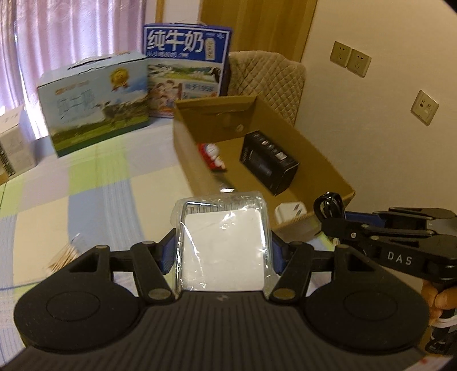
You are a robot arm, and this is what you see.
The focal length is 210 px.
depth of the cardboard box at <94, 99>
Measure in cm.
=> around 40.7 centimetres
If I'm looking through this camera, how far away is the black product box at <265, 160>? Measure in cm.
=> around 43.2 centimetres
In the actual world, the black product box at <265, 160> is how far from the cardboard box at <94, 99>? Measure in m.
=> around 0.416 metres
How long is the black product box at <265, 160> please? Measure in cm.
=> around 13.6 centimetres
